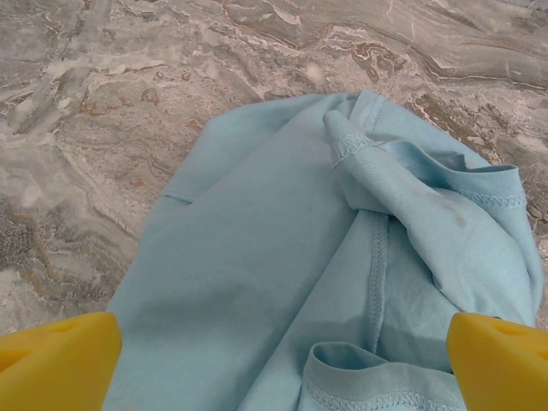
Q: Do I correct left or right to get aligned with the light-blue t-shirt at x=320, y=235? Return JSON.
A: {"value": "right"}
Q: How far away from the viewer does the light-blue t-shirt sit, in inches? No need to be exact. Return JSON.
A: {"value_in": 7}
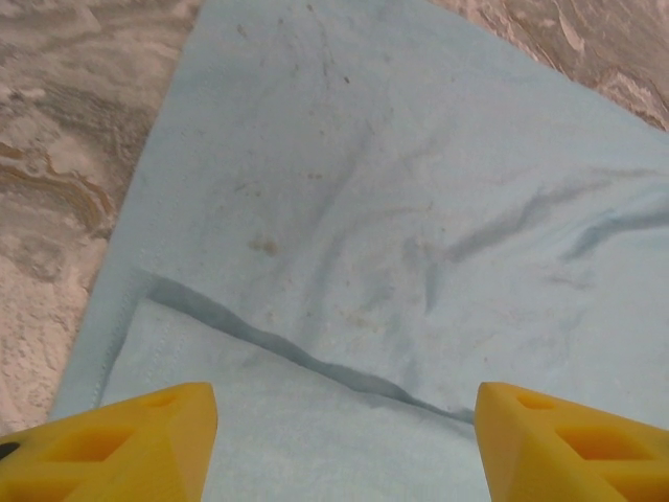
Q: Do I correct left or right to get aligned with the cloth at x=391, y=204? Return JSON.
A: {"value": "right"}
Q: How far away from the viewer does the cloth at x=391, y=204 sit, in inches? No need to be exact. Return JSON.
A: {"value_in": 8}
